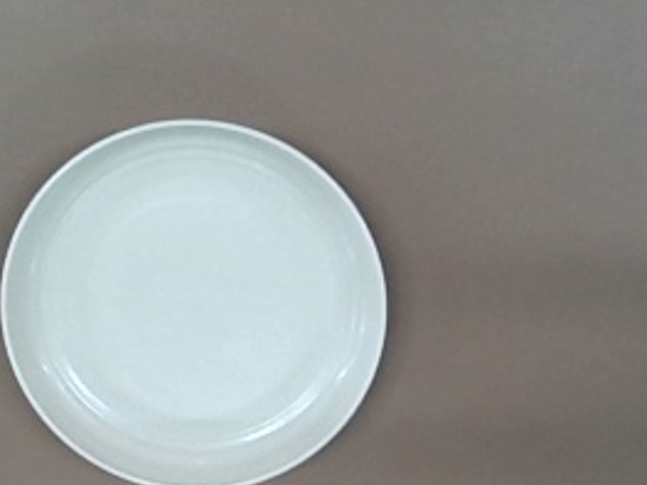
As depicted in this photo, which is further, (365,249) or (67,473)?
(67,473)

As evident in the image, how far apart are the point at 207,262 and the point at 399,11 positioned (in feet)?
0.521

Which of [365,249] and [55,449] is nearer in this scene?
[365,249]

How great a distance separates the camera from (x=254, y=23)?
1.607ft

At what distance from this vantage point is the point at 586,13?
500 millimetres

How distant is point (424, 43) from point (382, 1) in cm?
2.9

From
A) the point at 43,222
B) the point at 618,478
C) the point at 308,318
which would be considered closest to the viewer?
the point at 43,222

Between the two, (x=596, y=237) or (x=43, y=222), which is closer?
(x=43, y=222)

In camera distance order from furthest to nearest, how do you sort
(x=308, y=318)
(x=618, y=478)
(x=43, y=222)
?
(x=618, y=478) → (x=308, y=318) → (x=43, y=222)

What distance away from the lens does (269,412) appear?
523mm

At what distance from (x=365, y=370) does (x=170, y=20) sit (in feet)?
0.663

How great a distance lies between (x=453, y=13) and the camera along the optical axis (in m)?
0.496

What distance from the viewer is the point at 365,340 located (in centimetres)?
50.3

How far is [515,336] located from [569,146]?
0.343 ft

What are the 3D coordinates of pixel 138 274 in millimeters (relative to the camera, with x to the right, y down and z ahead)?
(-98, 18, 505)

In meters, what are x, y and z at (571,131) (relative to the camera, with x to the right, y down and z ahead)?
(0.128, -0.056, 0.511)

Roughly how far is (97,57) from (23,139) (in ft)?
0.184

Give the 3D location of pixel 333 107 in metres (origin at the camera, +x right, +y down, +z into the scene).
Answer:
(0.004, -0.067, 0.500)

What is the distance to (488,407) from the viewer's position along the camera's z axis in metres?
0.536

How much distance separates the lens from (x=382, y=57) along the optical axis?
0.497 meters

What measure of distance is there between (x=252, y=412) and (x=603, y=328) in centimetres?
20.0

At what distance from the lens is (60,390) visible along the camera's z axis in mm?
503

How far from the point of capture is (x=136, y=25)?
1.595 ft
